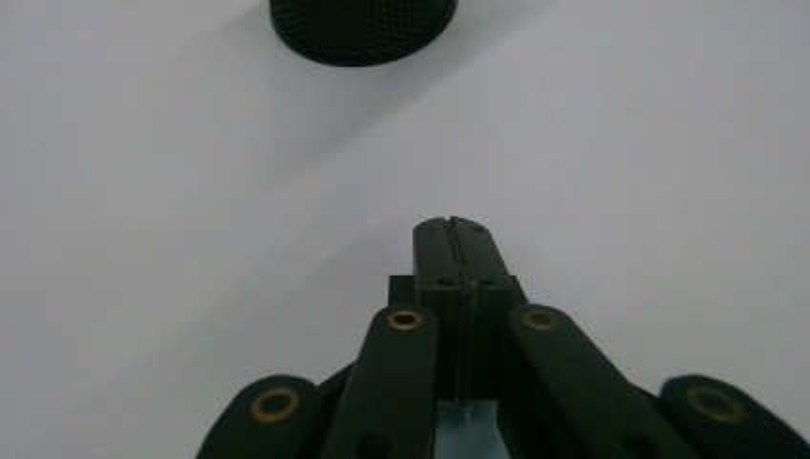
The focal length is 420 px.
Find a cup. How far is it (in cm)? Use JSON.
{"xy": [365, 29], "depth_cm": 15.6}
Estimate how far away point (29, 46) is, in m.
0.183
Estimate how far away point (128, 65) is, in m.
0.175
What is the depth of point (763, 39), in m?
0.163
